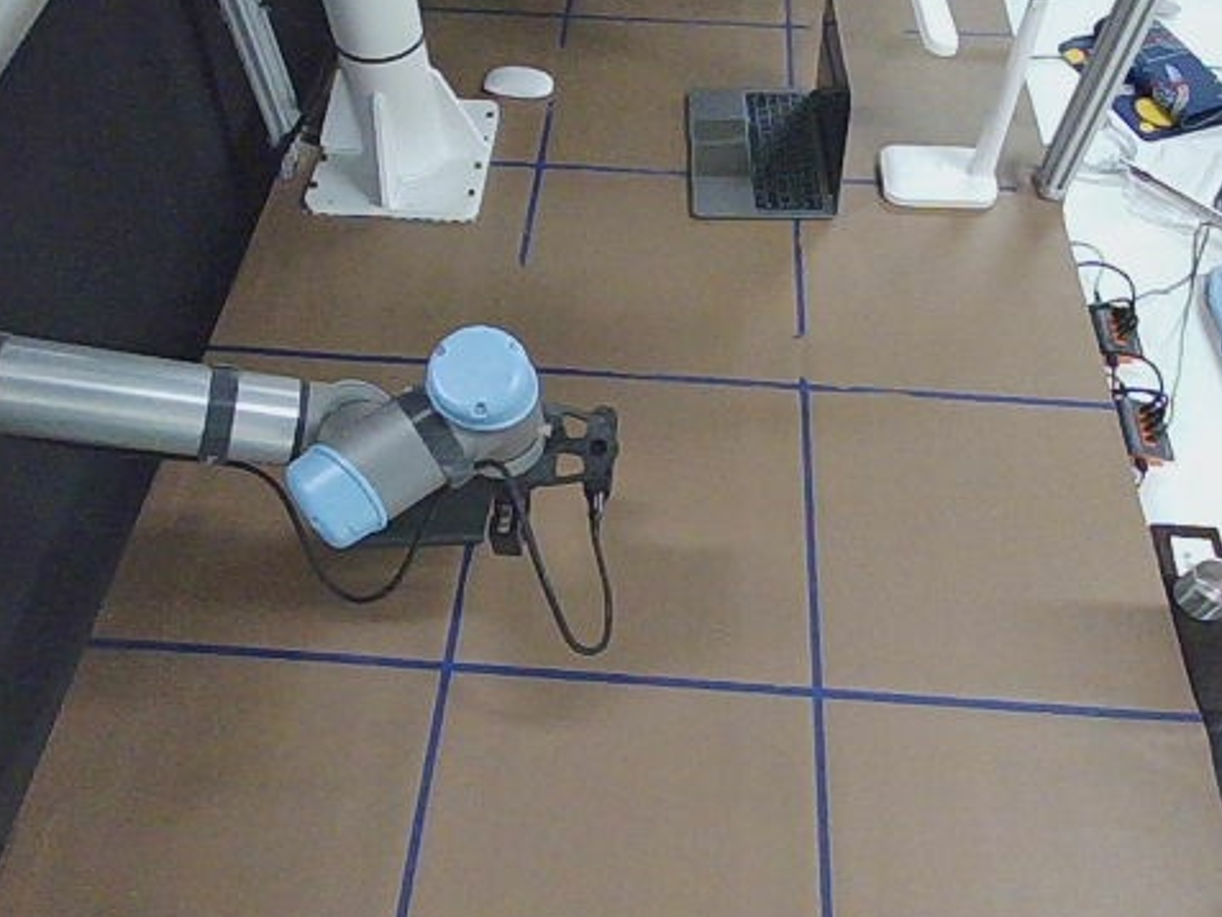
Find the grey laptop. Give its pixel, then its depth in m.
(754, 149), 1.493 m
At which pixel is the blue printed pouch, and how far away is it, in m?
(1166, 85), 1.721 m
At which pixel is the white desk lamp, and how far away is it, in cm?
(967, 175), 144.2 cm
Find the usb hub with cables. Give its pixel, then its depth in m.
(1115, 318), 1.387 m
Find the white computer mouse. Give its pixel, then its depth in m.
(503, 80), 1.581 m
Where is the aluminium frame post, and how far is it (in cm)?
(1125, 49), 122.0 cm
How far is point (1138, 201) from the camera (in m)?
1.589
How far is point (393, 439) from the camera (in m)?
0.676
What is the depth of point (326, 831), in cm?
93.0
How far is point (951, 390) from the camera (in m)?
1.231
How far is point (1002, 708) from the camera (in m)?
0.999
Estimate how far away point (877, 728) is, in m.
0.983
